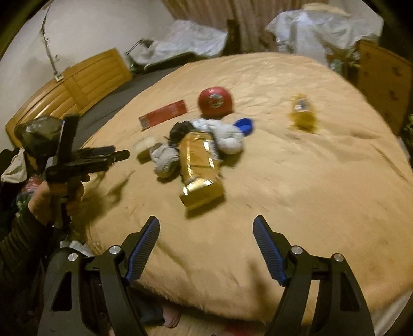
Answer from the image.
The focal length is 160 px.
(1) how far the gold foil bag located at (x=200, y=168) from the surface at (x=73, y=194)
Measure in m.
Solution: 0.248 m
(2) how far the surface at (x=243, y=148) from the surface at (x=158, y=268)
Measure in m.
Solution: 0.221 m
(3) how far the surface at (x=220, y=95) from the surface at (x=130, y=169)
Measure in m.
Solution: 0.245 m
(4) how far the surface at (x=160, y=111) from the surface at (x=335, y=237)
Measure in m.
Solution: 0.438 m
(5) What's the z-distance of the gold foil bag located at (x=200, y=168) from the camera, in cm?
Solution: 19.5 cm
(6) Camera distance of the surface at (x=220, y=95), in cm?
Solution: 30.3 cm
